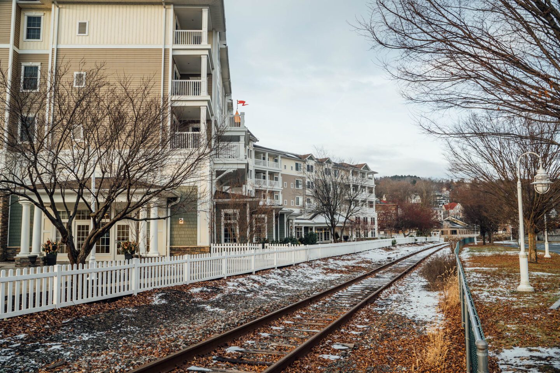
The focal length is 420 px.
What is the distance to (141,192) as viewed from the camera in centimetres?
1748

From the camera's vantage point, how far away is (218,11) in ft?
79.7

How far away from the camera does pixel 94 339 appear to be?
283 inches

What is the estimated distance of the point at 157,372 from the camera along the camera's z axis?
5609mm

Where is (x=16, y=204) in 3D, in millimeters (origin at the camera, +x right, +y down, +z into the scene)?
(-13195, 924, 20984)

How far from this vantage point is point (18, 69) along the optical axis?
68.5 ft

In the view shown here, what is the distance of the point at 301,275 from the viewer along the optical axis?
17875mm

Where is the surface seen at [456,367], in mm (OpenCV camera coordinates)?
(2456, 2526, 5844)

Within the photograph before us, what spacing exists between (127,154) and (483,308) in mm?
10398

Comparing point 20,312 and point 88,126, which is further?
point 88,126

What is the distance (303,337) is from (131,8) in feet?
70.4

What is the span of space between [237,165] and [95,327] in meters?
16.6

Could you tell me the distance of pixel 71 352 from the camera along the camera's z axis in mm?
6406

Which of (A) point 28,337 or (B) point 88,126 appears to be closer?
(A) point 28,337

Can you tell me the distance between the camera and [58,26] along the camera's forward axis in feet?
73.8

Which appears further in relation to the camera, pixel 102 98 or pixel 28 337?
pixel 102 98

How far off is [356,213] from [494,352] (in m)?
44.4

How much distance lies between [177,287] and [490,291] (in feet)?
30.9

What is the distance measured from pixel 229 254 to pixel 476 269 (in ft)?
39.7

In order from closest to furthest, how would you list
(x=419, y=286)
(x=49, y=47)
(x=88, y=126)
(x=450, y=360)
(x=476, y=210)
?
(x=450, y=360), (x=88, y=126), (x=419, y=286), (x=49, y=47), (x=476, y=210)

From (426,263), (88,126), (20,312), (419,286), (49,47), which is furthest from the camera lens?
(49,47)

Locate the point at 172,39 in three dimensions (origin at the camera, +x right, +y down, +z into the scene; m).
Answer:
(-5.79, -7.93, 22.67)
